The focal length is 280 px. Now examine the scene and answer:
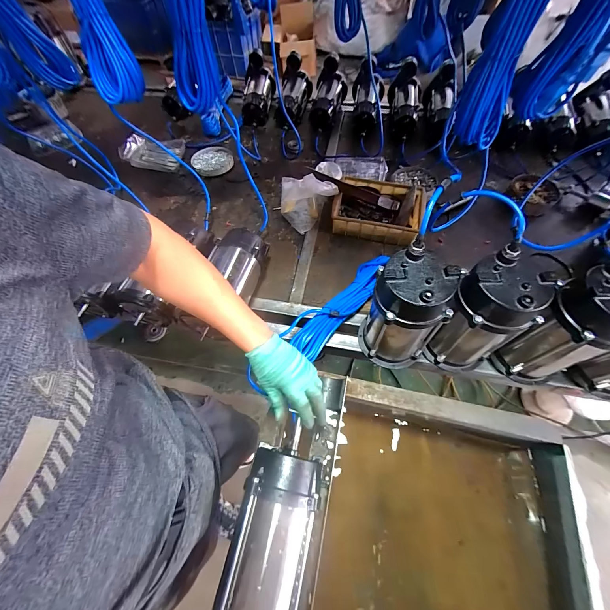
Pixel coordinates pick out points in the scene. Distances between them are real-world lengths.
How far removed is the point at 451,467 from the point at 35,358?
2.625 ft

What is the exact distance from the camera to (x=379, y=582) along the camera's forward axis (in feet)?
1.934

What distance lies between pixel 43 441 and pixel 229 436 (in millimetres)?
445

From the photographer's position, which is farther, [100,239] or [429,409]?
[429,409]

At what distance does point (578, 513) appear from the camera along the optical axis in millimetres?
491

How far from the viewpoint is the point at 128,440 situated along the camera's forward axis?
0.988 ft

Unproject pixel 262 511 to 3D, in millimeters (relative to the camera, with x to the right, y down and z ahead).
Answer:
(-62, 297, 408)

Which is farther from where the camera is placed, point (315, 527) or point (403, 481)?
point (403, 481)

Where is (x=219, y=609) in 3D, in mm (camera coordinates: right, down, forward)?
(-111, 397, 369)

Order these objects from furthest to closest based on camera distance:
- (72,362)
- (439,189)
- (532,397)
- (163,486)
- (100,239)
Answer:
(532,397) → (439,189) → (163,486) → (100,239) → (72,362)

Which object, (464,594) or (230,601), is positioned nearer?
(230,601)

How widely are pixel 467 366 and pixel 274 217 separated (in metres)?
0.645

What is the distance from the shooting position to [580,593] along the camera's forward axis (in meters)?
0.448

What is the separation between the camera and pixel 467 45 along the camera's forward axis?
703mm

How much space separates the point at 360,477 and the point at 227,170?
98.5 cm

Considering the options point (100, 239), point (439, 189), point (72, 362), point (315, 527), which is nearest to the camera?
point (72, 362)

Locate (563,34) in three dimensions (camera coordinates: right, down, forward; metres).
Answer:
(0.386, -0.404, 0.424)

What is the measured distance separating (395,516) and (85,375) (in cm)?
70.1

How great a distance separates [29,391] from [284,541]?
1.225 feet

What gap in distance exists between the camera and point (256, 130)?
3.515 feet

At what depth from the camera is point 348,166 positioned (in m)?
0.927

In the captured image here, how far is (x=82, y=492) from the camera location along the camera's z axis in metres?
0.219

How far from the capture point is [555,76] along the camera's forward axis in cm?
46.0
